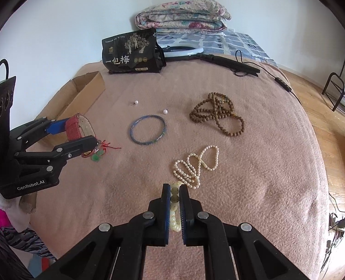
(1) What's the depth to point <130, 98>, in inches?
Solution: 13.5 in.
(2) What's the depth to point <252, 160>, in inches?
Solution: 8.0 in.
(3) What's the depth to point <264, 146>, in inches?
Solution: 8.5 in.
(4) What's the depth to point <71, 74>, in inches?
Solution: 21.8 in.
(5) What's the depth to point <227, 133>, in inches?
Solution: 9.3 in.
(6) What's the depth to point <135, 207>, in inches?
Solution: 7.1 in.
